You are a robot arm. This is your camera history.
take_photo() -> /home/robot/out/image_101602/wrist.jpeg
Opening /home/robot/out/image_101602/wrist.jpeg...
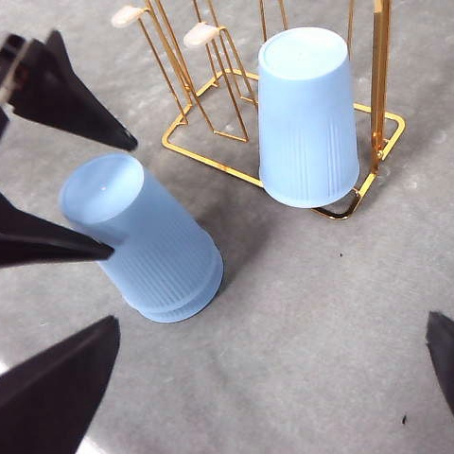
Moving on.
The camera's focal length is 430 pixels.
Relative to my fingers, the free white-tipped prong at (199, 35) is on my left.
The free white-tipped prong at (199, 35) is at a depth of 30.3 cm.
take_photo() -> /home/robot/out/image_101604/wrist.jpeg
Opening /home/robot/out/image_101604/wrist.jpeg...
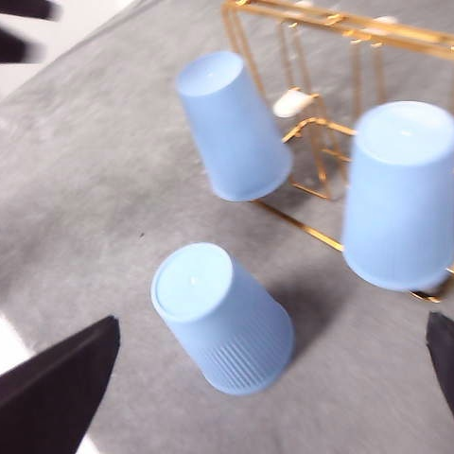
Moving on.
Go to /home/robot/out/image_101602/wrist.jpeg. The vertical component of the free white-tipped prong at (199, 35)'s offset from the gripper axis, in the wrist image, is 8.8 cm up.
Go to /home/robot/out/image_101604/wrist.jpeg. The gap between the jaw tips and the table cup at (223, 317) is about 14.2 cm.
